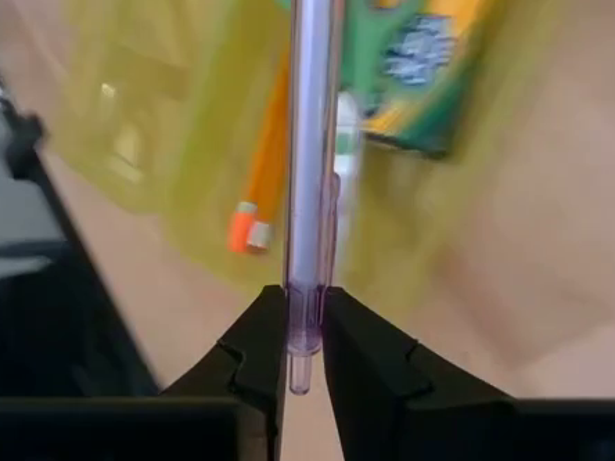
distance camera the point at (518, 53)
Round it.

Approx. 19 centimeters

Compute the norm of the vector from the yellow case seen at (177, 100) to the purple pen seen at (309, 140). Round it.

Approx. 22 centimeters

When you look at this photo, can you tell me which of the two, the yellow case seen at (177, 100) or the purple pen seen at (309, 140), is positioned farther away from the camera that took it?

The yellow case

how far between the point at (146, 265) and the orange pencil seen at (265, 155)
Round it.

Approx. 12 centimeters

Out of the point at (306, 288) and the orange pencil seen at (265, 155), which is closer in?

The point at (306, 288)

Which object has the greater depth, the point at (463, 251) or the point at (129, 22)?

The point at (129, 22)

